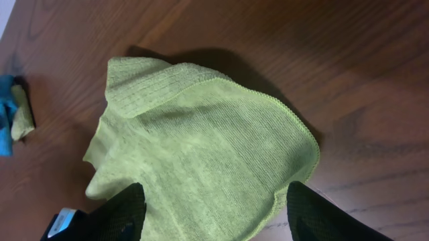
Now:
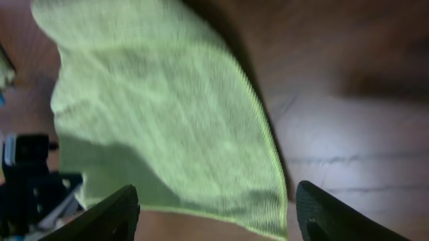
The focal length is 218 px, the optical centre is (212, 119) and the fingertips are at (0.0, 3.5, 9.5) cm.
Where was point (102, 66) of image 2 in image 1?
[143, 130]
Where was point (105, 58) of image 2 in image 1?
[144, 120]
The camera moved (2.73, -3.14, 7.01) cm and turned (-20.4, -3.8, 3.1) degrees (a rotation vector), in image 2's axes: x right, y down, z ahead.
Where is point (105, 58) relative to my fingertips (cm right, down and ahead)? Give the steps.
In image 1: (144, 120)
Lens distortion: small
Corrected for the turn = (144, 120) rotated by (20.4, 3.8, -3.1) degrees = (154, 43)
Shift in x = 154 - 105 = 49 px
Pixels from centre = 154 - 212 = -58 px
Depth = (focal length × move right - pixels from centre × move ahead) / shift = (218 × 2.73 - (-58) × 7.01) / 49 = (595.14 - (-406.58)) / 49 = 1001.72 / 49 = 20.4 cm
Right of the camera = (x - centre x) × depth / focal length = (105 - 212) × 20.4 / 218 = -10.0 cm
Down from the camera = (y - centre y) × depth / focal length = (58 - 119) × 20.4 / 218 = -5.7 cm
From the fingertips = (right, down, depth) - fingertips = (-10.0, -5.7, 20.4) - (0.0, 3.5, 9.5) = (-10.0, -9.2, 10.9) cm
Between the fingers? no
